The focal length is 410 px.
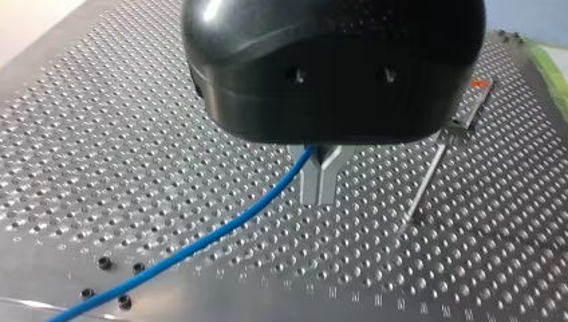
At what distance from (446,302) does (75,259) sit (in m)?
0.325

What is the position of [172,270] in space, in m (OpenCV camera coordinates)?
(-0.101, 0.084, 0.354)

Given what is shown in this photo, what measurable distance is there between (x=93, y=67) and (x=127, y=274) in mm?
348

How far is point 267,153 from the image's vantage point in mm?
480

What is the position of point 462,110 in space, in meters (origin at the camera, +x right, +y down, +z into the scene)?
(0.255, -0.092, 0.598)

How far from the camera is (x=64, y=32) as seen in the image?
62.8 cm

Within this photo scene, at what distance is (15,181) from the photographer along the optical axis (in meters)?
0.408

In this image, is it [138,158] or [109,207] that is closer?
[109,207]

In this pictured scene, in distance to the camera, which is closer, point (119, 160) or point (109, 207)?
point (109, 207)

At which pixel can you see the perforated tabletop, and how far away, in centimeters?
(101,134), 47.0 centimeters

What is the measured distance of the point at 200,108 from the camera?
529 millimetres

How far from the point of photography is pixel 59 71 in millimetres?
551

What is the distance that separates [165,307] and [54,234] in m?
0.129

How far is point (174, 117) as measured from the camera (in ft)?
1.669

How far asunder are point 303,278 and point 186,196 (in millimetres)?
147

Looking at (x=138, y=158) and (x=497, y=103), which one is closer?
(x=138, y=158)

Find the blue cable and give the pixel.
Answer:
[221, 235]

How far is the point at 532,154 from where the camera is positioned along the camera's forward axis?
0.540m

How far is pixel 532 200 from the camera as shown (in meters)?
0.473
